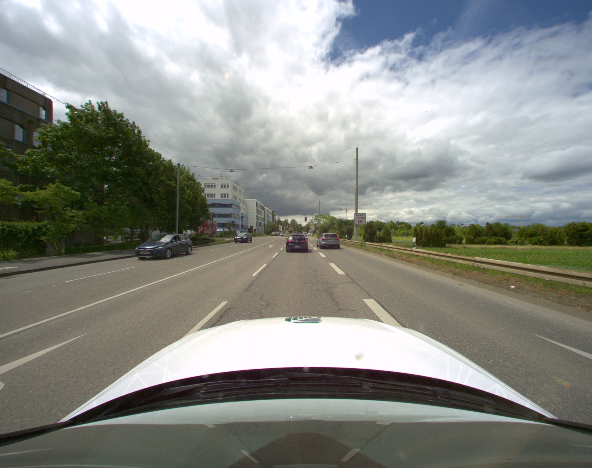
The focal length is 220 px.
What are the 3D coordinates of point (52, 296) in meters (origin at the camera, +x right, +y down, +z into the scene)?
(-6.37, 1.60, 5.69)

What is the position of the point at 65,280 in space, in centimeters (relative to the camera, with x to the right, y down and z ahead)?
(-811, 163, 765)

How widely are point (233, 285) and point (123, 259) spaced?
11709 mm

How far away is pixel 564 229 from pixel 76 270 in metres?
81.4

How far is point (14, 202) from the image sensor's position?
11.7m

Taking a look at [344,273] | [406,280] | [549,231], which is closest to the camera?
[406,280]

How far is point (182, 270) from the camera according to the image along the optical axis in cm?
913

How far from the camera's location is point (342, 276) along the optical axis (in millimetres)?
7702

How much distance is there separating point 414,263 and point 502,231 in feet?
189

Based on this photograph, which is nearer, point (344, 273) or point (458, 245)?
point (344, 273)

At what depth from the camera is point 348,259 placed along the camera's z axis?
1270 cm

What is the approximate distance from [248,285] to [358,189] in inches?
802

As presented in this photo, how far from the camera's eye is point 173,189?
27.1 meters

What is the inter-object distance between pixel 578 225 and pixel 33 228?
284 feet

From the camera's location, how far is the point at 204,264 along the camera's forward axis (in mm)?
10919

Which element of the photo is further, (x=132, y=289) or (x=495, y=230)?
(x=495, y=230)

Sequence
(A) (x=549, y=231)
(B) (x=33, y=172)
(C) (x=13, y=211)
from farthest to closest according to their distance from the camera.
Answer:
(A) (x=549, y=231) → (C) (x=13, y=211) → (B) (x=33, y=172)

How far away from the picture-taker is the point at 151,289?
6.07 m

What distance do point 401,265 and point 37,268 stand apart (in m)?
15.9

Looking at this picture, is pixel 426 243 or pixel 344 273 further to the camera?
pixel 426 243

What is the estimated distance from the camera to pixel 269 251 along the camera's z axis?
703 inches

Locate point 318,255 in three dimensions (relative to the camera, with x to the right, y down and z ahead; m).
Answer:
(1.20, 1.51, 14.72)

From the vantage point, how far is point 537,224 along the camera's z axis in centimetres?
5081
